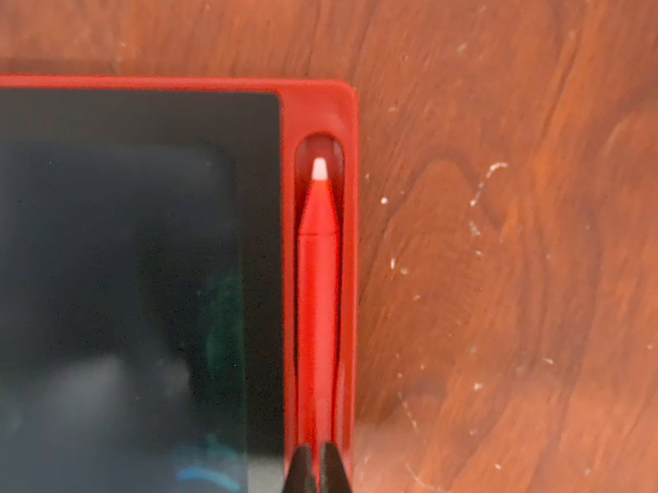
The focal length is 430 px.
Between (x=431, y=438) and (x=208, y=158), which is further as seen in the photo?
(x=431, y=438)

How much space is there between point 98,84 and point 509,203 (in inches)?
3.34

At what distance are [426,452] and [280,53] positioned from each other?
0.092 m

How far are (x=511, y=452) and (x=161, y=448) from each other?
0.279 ft

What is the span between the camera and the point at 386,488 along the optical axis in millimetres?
110

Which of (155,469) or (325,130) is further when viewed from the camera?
(155,469)

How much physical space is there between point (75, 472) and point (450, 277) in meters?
0.095

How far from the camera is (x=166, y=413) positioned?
98 mm

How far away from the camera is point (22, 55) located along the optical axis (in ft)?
0.254

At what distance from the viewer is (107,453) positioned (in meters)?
0.100

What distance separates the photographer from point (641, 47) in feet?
0.277

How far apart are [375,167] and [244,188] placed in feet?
0.088

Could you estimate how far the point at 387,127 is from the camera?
86mm

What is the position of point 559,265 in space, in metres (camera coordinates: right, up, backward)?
(0.051, -0.004, -0.096)

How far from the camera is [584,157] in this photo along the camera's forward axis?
3.54 inches

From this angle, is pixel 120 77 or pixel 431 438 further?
pixel 431 438

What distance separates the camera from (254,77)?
81mm

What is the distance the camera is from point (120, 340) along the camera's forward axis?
0.092 meters

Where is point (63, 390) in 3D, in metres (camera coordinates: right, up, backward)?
(-0.058, -0.029, -0.095)

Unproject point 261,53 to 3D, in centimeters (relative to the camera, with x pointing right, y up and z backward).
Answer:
(-1.3, 3.4, -8.0)

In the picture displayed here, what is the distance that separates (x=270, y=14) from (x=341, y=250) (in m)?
0.044
